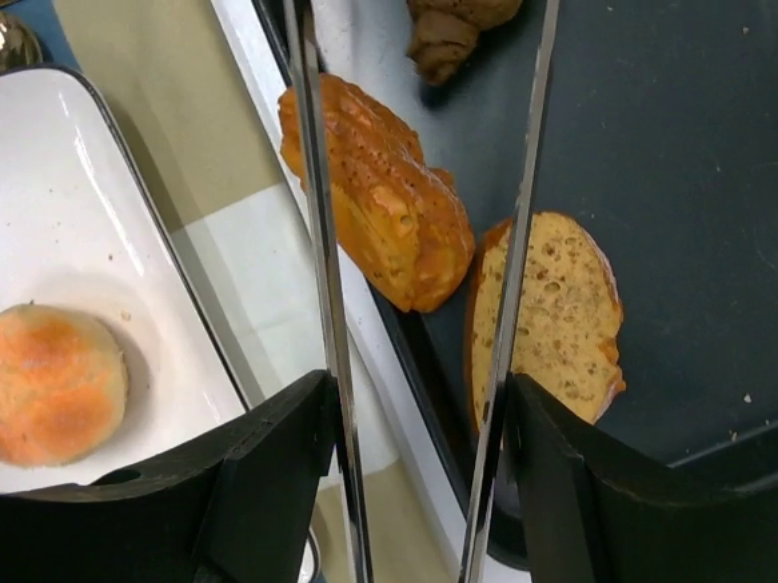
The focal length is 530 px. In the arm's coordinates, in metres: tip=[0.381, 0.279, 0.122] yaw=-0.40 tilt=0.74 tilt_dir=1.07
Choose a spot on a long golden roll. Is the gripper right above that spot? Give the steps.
Long golden roll: at (382, 194)
Where the gripper would land: (411, 332)
Offset right in the image ≈ -0.010 m
Offset up in the image ≈ 0.058 m
Image right, in the arm's axes = (cos(yaw), sin(yaw)) = (cos(-0.40), sin(-0.40)) = (0.921, -0.389)
Image up, in the arm's axes = (-sin(yaw), cos(yaw)) = (0.389, 0.921)
Move = offset right × image right + offset up × image up = -0.010 × (0.921, -0.389) + 0.058 × (0.389, 0.921) = (0.013, 0.057) m
Goal = tip + move = (0.381, 0.279) + (0.013, 0.057) = (0.394, 0.336) m
Distance to move = √(0.013² + 0.057²) = 0.058 m
Lined up (within 0.02 m)? 0.058 ≥ 0.02, so no
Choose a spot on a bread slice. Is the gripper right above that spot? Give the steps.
Bread slice: at (547, 314)
Where the gripper would land: (411, 332)
Offset right in the image ≈ 0.061 m
Offset up in the image ≈ 0.008 m
Image right, in the arm's axes = (cos(yaw), sin(yaw)) = (cos(-0.40), sin(-0.40)) = (0.921, -0.389)
Image up, in the arm's axes = (-sin(yaw), cos(yaw)) = (0.389, 0.921)
Move = offset right × image right + offset up × image up = 0.061 × (0.921, -0.389) + 0.008 × (0.389, 0.921) = (0.059, -0.016) m
Goal = tip + move = (0.381, 0.279) + (0.059, -0.016) = (0.440, 0.263) m
Distance to move = √(0.059² + (-0.016)²) = 0.061 m
Lined up (within 0.02 m)? 0.061 ≥ 0.02, so no
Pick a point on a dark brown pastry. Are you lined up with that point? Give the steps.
Dark brown pastry: at (454, 26)
Where the gripper would land: (411, 332)
Offset right in the image ≈ 0.017 m
Offset up in the image ≈ 0.121 m
Image right, in the arm's axes = (cos(yaw), sin(yaw)) = (cos(-0.40), sin(-0.40)) = (0.921, -0.389)
Image up, in the arm's axes = (-sin(yaw), cos(yaw)) = (0.389, 0.921)
Move = offset right × image right + offset up × image up = 0.017 × (0.921, -0.389) + 0.121 × (0.389, 0.921) = (0.063, 0.105) m
Goal = tip + move = (0.381, 0.279) + (0.063, 0.105) = (0.444, 0.384) m
Distance to move = √(0.063² + 0.105²) = 0.122 m
Lined up (within 0.02 m)? 0.122 ≥ 0.02, so no
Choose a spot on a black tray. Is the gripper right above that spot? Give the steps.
Black tray: at (694, 200)
Where the gripper would land: (411, 332)
Offset right in the image ≈ 0.137 m
Offset up in the image ≈ 0.060 m
Image right, in the arm's axes = (cos(yaw), sin(yaw)) = (cos(-0.40), sin(-0.40)) = (0.921, -0.389)
Image up, in the arm's axes = (-sin(yaw), cos(yaw)) = (0.389, 0.921)
Move = offset right × image right + offset up × image up = 0.137 × (0.921, -0.389) + 0.060 × (0.389, 0.921) = (0.150, 0.002) m
Goal = tip + move = (0.381, 0.279) + (0.150, 0.002) = (0.531, 0.281) m
Distance to move = √(0.150² + 0.002²) = 0.150 m
Lined up (within 0.02 m)? 0.150 ≥ 0.02, so no
